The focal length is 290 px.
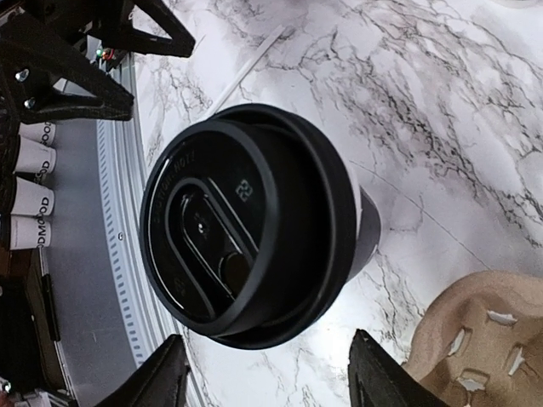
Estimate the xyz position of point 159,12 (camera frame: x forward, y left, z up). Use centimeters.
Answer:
(13.8, 6.5, 11.2)

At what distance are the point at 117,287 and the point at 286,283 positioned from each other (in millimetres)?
357

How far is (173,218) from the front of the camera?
0.099m

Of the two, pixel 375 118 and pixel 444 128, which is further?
pixel 375 118

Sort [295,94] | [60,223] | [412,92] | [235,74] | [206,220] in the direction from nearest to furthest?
[206,220], [412,92], [295,94], [235,74], [60,223]

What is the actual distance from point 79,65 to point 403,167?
18.8 cm

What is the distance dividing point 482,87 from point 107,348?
1.745 ft

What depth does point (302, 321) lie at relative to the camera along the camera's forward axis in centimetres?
8.1

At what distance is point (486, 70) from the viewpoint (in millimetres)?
143

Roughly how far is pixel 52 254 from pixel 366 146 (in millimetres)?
666

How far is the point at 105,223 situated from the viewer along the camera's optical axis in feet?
1.226

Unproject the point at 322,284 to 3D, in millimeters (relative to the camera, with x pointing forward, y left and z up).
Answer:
(76, -14, -22)

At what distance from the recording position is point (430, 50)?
0.165 metres

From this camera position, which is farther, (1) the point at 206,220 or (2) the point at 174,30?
(2) the point at 174,30

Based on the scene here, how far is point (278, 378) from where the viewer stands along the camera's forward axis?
0.674ft

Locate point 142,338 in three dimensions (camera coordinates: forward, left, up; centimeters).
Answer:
(31.0, 15.7, -16.6)

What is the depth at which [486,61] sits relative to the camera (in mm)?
143

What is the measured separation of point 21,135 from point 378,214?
28.38 inches

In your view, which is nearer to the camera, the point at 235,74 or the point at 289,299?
the point at 289,299

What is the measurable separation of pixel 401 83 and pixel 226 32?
0.194m

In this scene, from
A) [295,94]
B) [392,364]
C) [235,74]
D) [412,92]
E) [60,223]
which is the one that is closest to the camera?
[392,364]

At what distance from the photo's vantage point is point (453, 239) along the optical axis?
6.01 inches

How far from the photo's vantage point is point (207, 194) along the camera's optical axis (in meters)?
0.091
